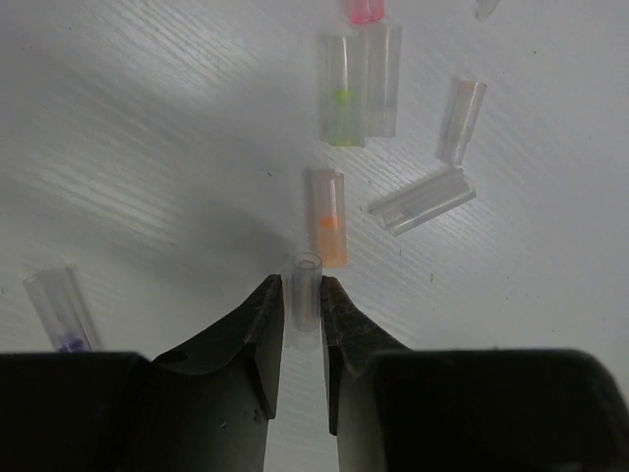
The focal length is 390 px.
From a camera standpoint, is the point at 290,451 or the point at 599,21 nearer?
the point at 599,21

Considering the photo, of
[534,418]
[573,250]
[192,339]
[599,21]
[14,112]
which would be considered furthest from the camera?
[573,250]

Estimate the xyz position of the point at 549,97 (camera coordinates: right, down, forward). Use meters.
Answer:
(0.101, -0.062, 0.165)

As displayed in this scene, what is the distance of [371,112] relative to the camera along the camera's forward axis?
0.15m

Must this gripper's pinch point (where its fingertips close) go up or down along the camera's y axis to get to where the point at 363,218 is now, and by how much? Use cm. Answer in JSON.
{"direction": "up", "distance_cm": 2.6}

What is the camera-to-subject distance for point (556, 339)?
212 millimetres

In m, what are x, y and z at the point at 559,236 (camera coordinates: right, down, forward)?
(0.120, -0.003, 0.189)

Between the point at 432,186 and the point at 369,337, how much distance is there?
0.10m

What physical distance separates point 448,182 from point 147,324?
0.14 meters

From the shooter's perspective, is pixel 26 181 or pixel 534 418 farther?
pixel 26 181

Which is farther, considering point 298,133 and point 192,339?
point 298,133

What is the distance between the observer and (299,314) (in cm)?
17.4

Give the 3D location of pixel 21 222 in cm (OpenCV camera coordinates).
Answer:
(-11.0, -0.7, 14.2)

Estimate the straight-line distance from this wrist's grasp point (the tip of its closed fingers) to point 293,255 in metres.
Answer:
0.02

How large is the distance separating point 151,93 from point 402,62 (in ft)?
0.31

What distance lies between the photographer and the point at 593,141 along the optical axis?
17.6 centimetres

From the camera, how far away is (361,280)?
0.579ft

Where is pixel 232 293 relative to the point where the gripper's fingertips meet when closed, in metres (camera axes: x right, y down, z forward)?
(-0.031, 0.006, 0.017)

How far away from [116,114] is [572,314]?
23.9 centimetres

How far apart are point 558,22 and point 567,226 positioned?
0.302ft

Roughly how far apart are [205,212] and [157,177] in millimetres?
22

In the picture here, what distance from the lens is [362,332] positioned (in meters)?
0.09

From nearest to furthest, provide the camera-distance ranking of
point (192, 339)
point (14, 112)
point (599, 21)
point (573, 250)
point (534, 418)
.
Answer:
1. point (534, 418)
2. point (192, 339)
3. point (14, 112)
4. point (599, 21)
5. point (573, 250)

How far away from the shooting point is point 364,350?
0.253 feet

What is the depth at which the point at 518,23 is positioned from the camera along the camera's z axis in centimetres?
15.2

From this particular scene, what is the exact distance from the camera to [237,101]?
142 millimetres

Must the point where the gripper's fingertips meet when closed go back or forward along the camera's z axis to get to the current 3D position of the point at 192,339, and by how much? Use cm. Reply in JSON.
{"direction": "back", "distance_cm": 6.3}
